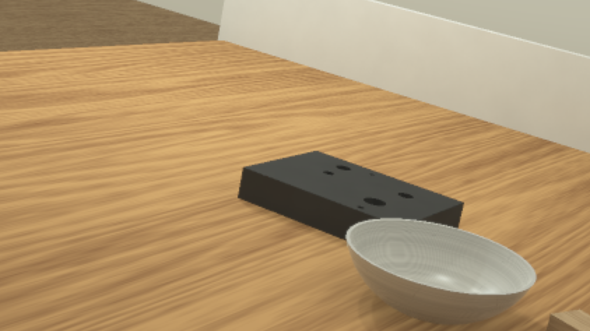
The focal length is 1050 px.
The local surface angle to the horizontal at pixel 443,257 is 50°.
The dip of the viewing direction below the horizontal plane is 16°.
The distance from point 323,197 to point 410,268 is 4.9 inches.
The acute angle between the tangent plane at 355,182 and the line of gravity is 90°.
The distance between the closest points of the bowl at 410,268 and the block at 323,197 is 0.9 inches.
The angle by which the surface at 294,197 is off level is 90°.
